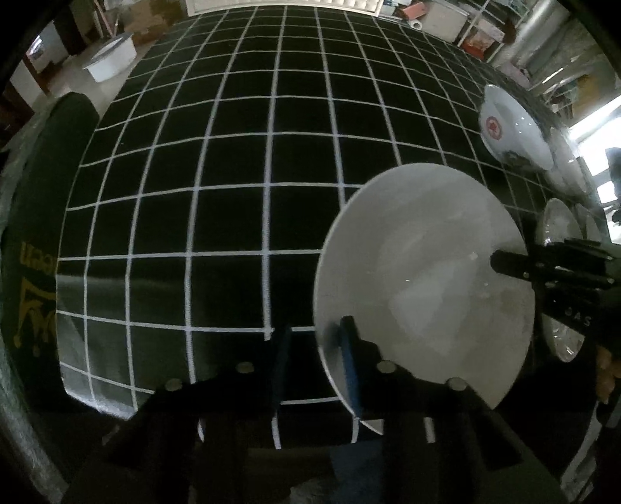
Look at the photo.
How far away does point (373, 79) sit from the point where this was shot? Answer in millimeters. It's about 196 mm away.
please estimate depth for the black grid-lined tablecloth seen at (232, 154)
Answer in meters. Roughly 0.159 m.
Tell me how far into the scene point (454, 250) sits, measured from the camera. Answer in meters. Maybe 0.155 m.
